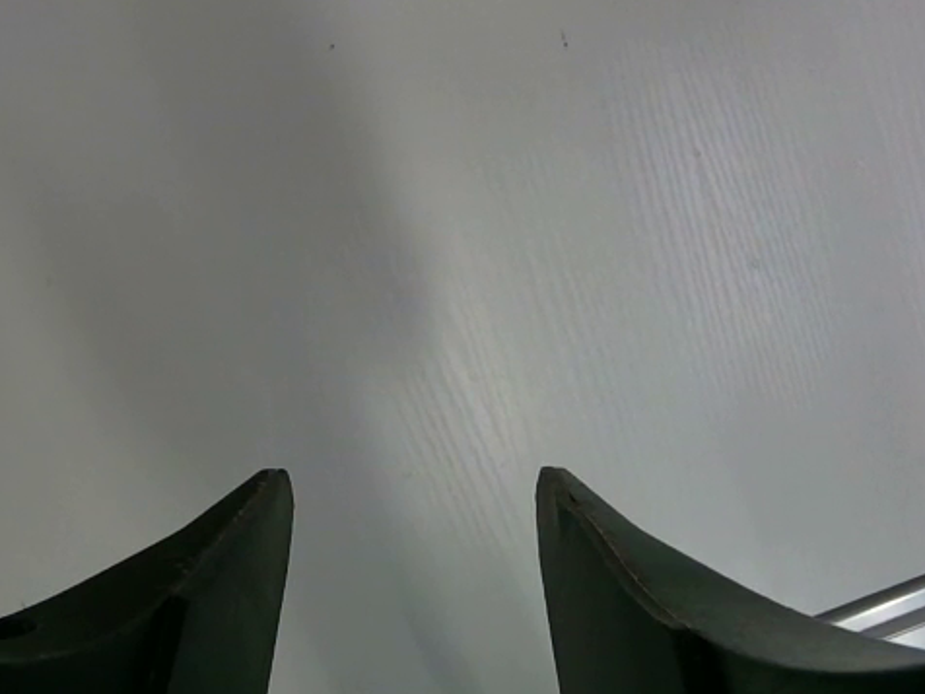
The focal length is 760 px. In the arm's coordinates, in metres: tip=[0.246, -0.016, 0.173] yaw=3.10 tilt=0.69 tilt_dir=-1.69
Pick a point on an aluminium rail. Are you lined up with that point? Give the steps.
Aluminium rail: at (922, 595)
Where the gripper would land if it went straight down: (392, 366)
Gap right in the picture ≈ 0.241 m
Gap up in the picture ≈ -0.112 m
Picture right, in the arm's axes = (cos(yaw), sin(yaw)) = (cos(3.10), sin(3.10)) = (-0.999, 0.042)
Picture up, in the arm's axes = (-sin(yaw), cos(yaw)) = (-0.042, -0.999)
Move = gap right × picture right + gap up × picture up = 0.241 × (-0.999, 0.042) + (-0.112) × (-0.042, -0.999) = (-0.236, 0.122) m
New position = tip + move = (0.246, -0.016) + (-0.236, 0.122) = (0.010, 0.106) m
Distance to move = √((-0.236)² + 0.122²) = 0.266 m
Lined up (within 0.02 m)? 0.266 ≥ 0.02, so no
